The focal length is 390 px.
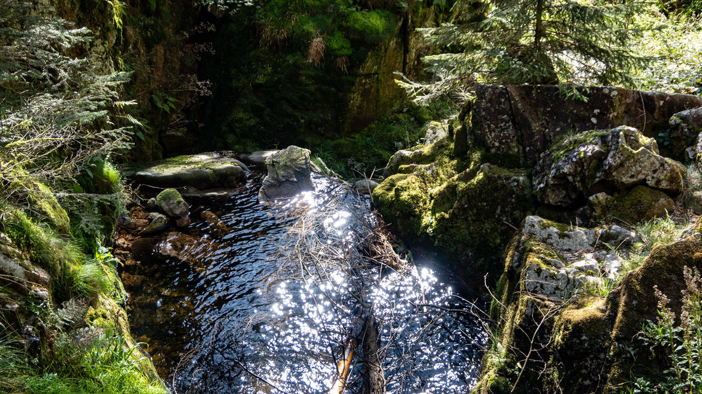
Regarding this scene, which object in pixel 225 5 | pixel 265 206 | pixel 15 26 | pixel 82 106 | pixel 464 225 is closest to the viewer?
pixel 15 26

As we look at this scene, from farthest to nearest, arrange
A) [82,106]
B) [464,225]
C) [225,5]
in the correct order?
[225,5], [464,225], [82,106]

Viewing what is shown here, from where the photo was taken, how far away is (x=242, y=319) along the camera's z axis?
17.2ft

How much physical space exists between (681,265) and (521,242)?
69.5 inches

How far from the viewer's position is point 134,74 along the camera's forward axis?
9338 millimetres

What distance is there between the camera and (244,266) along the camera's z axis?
6.46m

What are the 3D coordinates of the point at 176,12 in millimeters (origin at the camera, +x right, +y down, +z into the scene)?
(-5105, -5359, 11296)

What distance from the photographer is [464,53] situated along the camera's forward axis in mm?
7229

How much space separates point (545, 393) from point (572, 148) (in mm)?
3140

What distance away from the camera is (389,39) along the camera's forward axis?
12.2 metres

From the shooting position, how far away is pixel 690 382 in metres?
2.62

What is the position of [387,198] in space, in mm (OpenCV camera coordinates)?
(694, 51, 7610)

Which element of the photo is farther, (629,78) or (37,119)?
(629,78)

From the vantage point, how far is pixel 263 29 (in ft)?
38.9

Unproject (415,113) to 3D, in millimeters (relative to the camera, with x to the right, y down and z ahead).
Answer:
(2081, -2722, 13118)

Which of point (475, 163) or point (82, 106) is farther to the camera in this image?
point (475, 163)

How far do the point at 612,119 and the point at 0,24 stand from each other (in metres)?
7.31

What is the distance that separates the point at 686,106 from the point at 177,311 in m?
7.66

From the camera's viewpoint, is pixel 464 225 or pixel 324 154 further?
pixel 324 154

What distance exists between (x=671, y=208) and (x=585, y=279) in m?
1.59

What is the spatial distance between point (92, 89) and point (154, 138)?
22.7 feet

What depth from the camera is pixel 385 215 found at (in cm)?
753

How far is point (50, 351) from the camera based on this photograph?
2970mm
